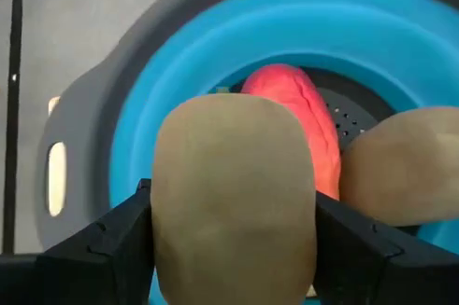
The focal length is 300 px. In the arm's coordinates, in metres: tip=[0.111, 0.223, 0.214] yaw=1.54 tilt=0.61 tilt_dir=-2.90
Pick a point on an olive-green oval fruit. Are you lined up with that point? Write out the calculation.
Olive-green oval fruit: at (233, 198)
Spot straight below the gripper: (223, 192)
Offset right in the picture ≈ 0.005 m
Offset up in the picture ≈ -0.003 m
Picture right, in the arm's axes = (cos(yaw), sin(yaw)) = (cos(1.54), sin(1.54)) = (0.031, 1.000)
Picture up, in the arm's axes = (-sin(yaw), cos(yaw)) = (-1.000, 0.031)
Move = offset right * picture right + offset up * picture up = 0.005 * (0.031, 1.000) + (-0.003) * (-1.000, 0.031) = (0.003, 0.005) m
Goal = tip + move = (0.111, 0.223) + (0.003, 0.005) = (0.114, 0.228) m
Distance to move = sqrt(0.003^2 + 0.005^2) = 0.006 m
Lined up (within 0.02 m)? 0.006 < 0.02, so yes
